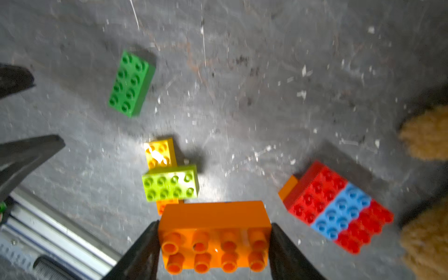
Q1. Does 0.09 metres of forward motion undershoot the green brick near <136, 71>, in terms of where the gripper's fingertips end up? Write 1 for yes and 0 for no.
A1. 1

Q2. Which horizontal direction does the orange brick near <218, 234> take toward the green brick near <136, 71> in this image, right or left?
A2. left

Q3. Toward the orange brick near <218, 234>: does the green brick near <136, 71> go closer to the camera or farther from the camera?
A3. closer

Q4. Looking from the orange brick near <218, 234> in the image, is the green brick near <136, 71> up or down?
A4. up

